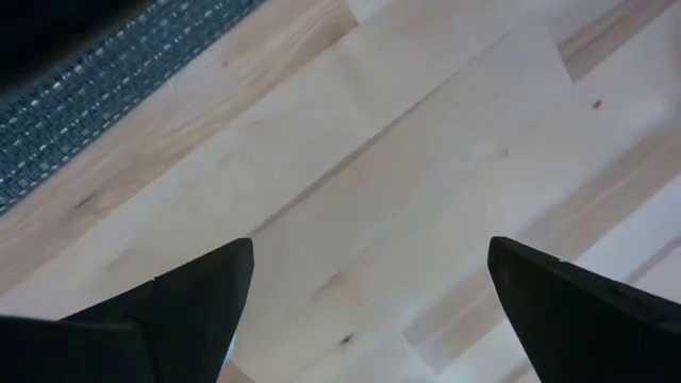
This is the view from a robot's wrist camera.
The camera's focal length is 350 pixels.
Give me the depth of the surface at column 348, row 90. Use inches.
6.2 in

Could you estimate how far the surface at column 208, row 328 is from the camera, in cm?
7.8 cm

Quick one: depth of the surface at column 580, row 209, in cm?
19.7 cm

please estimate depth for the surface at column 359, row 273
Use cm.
17.6 cm

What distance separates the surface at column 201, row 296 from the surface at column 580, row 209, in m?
0.208 m

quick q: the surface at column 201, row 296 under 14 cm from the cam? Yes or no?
yes

